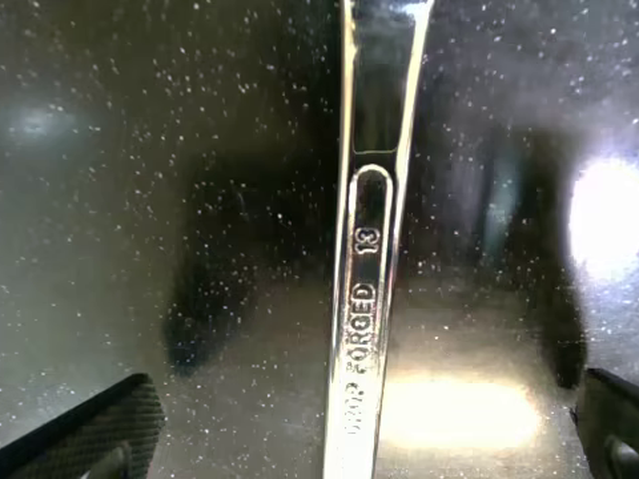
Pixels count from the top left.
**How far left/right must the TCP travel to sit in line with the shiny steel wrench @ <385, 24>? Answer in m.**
right 0.004 meters

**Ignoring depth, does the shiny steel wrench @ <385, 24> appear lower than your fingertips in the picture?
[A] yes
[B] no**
B

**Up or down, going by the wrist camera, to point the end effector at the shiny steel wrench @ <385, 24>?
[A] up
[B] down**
A

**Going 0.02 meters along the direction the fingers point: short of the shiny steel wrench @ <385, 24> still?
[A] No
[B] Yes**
A

